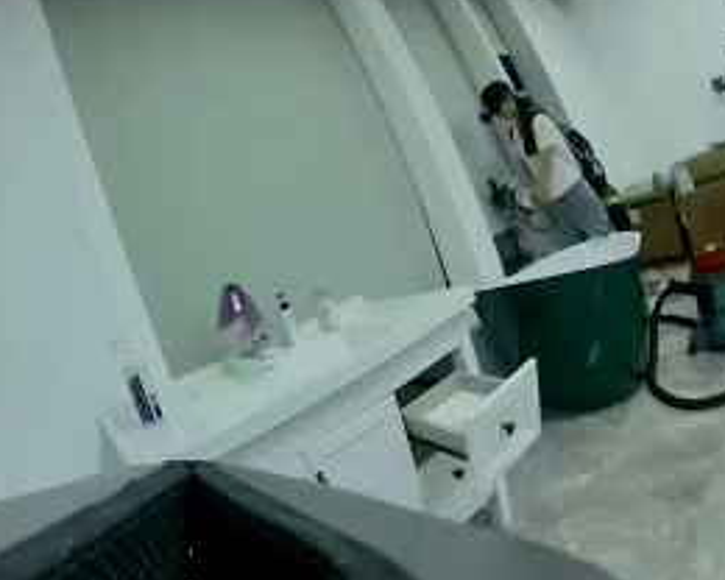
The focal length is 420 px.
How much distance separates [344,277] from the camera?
1877 mm

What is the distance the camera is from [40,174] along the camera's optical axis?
3.125ft

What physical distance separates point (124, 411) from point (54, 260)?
485 millimetres

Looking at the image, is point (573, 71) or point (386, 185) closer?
point (386, 185)

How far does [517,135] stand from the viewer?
2.51 m

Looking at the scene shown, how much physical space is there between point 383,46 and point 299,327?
1544 millimetres

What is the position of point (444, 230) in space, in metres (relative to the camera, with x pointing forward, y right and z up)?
(2.241, 0.424, 0.299)

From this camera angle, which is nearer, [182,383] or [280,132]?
[182,383]

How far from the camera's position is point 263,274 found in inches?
63.67

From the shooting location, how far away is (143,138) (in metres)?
1.35

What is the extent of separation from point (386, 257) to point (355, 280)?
22.5 cm

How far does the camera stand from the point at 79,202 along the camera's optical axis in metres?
1.02

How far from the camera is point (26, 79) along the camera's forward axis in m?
0.94

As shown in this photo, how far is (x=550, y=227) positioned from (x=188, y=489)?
2819 millimetres

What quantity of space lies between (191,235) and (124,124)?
504mm

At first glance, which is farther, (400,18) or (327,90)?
(400,18)

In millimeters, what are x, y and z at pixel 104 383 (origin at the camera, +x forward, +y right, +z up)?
(1024, -705, -283)

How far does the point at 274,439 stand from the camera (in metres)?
0.85

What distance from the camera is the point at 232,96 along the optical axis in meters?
1.63

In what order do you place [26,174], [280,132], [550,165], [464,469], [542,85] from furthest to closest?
1. [542,85]
2. [550,165]
3. [280,132]
4. [464,469]
5. [26,174]

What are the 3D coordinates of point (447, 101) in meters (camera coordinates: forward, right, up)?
(2.617, 0.580, 1.151)

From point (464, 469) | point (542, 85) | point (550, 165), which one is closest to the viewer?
point (464, 469)

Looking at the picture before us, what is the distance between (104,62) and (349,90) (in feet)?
4.03
